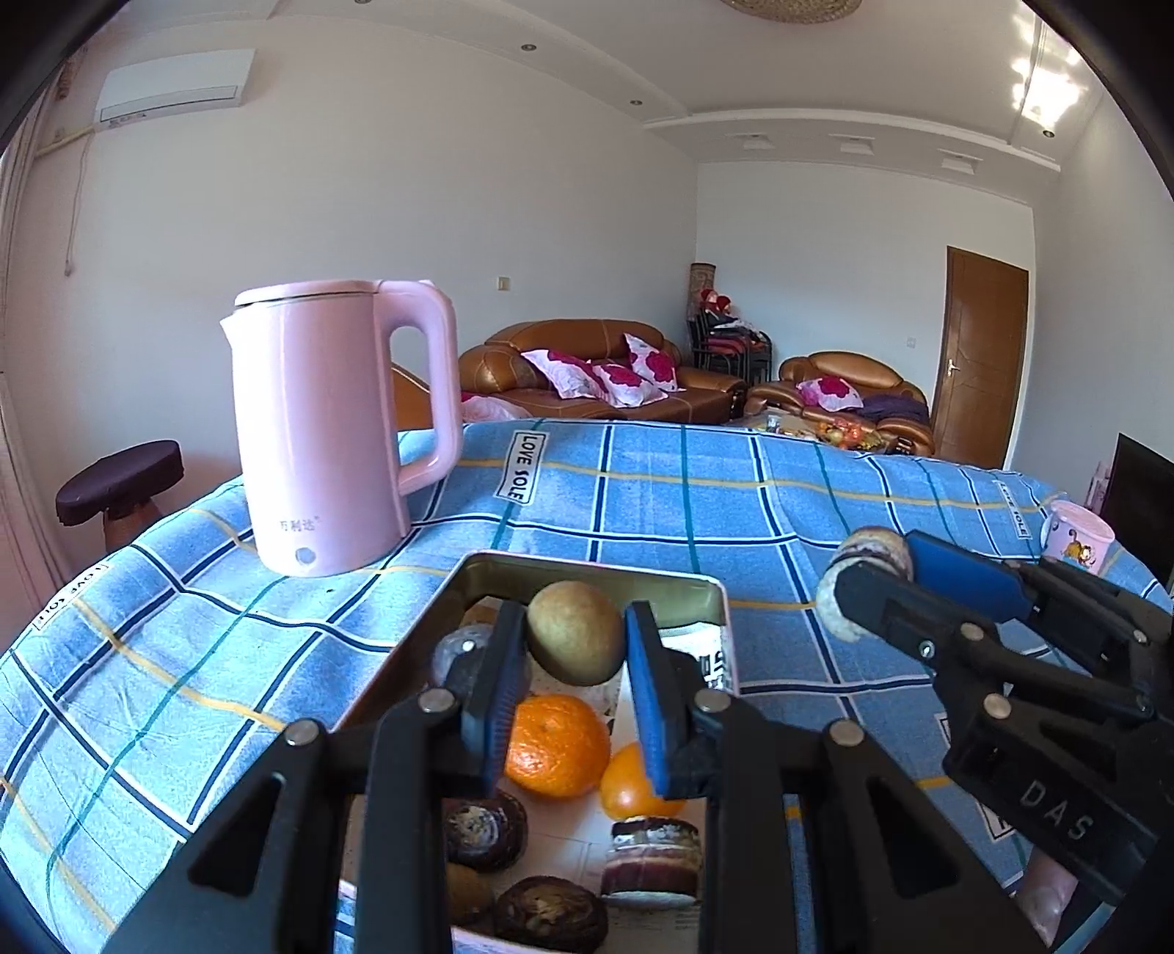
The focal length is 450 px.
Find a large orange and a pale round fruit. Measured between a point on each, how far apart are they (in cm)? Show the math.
Large orange: at (560, 746), depth: about 15.4 cm
Pale round fruit: at (577, 627), depth: about 10.9 cm
Difference in the image plane: about 6.2 cm
Depth difference = 15.4 - 10.9 = 4.5 cm
Total distance = sqrt(difference in the image plane^2 + depth difference^2) = sqrt(6.2^2 + 4.5^2) = 7.7 cm
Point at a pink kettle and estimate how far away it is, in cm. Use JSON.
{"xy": [328, 485], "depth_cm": 28.9}
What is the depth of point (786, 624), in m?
0.27
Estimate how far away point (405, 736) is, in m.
0.07
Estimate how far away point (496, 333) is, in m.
2.65
